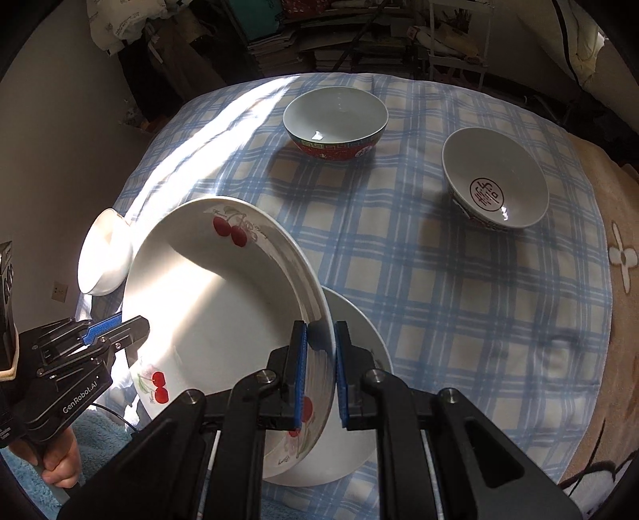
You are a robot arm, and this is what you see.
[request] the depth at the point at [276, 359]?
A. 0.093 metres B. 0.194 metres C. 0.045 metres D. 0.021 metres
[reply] A
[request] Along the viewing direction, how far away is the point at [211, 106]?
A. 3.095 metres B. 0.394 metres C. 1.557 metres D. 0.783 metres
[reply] B
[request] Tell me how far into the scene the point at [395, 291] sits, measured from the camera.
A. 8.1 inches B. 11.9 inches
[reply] A
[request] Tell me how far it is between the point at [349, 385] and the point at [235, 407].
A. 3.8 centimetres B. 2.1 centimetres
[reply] A
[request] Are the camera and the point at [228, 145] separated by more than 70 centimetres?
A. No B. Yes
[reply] A
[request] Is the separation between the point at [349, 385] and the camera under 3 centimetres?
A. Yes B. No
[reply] B
